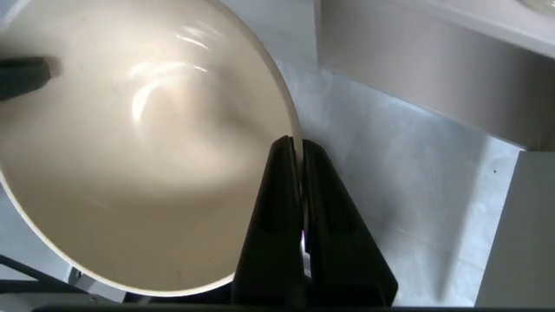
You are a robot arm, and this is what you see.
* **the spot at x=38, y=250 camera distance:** 67.2 centimetres
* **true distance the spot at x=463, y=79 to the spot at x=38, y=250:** 96.4 centimetres
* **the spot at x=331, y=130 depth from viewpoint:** 61.3 centimetres
